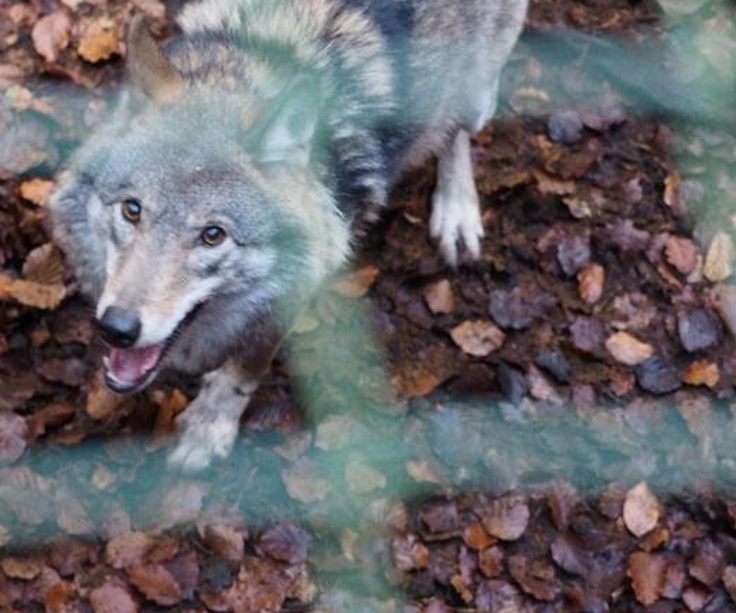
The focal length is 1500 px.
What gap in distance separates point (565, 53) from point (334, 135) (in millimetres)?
1606

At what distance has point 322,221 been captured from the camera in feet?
12.5

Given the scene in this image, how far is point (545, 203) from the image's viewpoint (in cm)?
492

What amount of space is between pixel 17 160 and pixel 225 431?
3.62ft

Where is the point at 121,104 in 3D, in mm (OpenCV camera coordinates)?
(-630, -516, 3777)

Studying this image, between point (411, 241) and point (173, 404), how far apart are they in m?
0.96

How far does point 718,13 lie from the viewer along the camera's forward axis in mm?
5346

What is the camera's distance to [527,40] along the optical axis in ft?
17.0

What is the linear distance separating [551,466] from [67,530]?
141cm

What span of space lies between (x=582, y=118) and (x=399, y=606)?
5.86 ft

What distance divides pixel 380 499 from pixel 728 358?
1.19m

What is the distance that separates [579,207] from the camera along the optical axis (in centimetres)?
489

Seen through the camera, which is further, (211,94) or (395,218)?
(395,218)

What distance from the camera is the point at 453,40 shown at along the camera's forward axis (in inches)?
165

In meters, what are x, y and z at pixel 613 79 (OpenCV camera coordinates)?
(0.83, -0.77, 5.15)

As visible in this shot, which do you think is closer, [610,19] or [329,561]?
[329,561]

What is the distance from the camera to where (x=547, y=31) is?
5204mm

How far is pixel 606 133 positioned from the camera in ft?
16.6

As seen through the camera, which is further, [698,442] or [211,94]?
[698,442]

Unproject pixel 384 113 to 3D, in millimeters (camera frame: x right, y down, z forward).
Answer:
(44, -510, 3972)

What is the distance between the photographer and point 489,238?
4.84m
